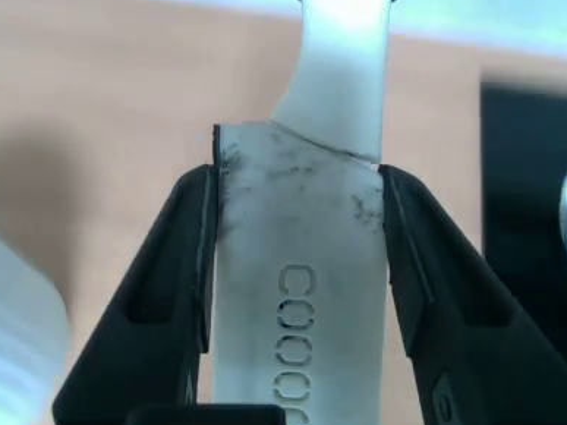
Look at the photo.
(1) What's the distance from my viewpoint to the spot at (x=277, y=308)?
Solution: 0.115 m
(2) Looking at this photo, what's the depth of the spot at (x=337, y=248)?
Solution: 0.116 m
(3) How far do you reckon the spot at (x=176, y=107) is from the spot at (x=112, y=370)?
Solution: 0.500 m
